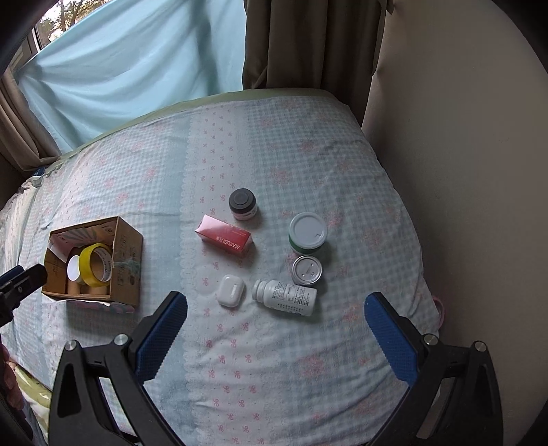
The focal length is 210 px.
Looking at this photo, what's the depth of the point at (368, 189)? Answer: approx. 45 cm
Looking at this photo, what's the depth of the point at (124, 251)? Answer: approx. 34 cm
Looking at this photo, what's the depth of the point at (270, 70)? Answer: approx. 58 cm
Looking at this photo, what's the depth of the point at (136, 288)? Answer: approx. 36 cm
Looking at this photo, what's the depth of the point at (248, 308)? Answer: approx. 36 cm
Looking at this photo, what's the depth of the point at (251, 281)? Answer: approx. 39 cm
